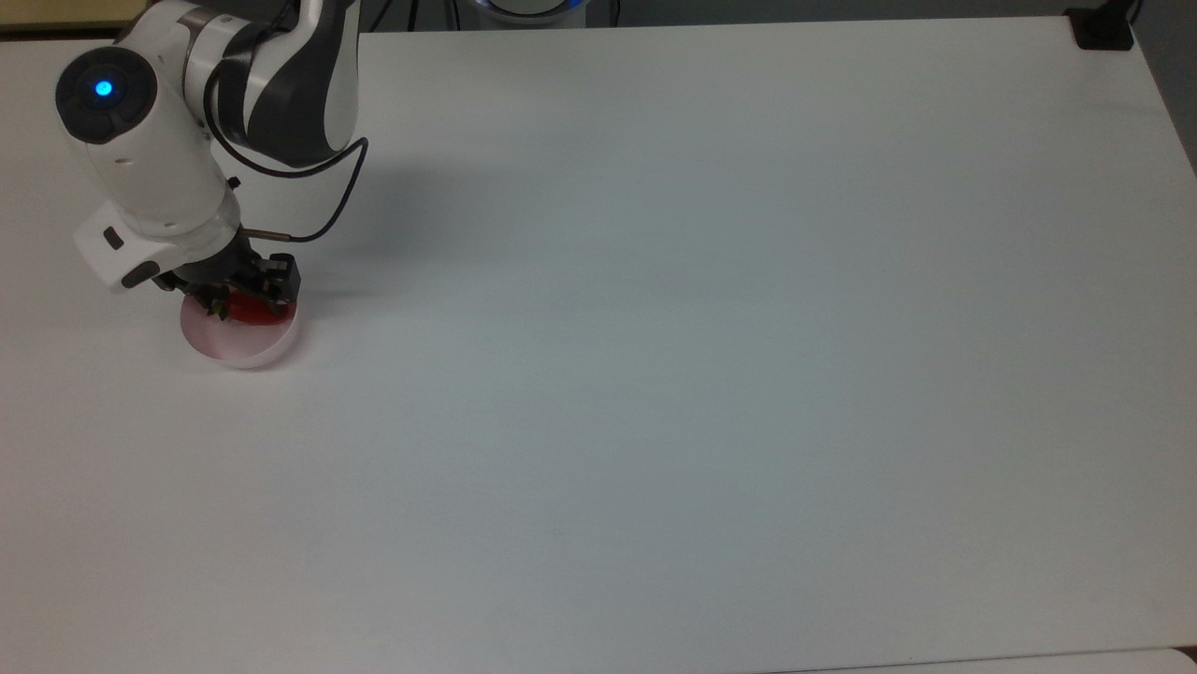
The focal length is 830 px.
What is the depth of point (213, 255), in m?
0.738
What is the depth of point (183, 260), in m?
0.705
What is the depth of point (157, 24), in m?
0.628
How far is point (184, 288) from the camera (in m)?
0.840
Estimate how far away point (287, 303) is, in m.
0.890
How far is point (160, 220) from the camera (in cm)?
65.9
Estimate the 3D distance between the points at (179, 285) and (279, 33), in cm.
31.9
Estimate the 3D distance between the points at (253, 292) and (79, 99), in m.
0.284
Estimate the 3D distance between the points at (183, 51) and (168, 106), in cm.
6.3
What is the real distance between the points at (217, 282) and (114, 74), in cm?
23.4
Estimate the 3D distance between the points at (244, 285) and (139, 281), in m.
0.123
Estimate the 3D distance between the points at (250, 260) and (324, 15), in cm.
26.0
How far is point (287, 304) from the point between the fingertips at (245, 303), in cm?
4.8
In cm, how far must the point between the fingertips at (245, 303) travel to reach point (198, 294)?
5.0
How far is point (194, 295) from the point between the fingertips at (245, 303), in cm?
5.3
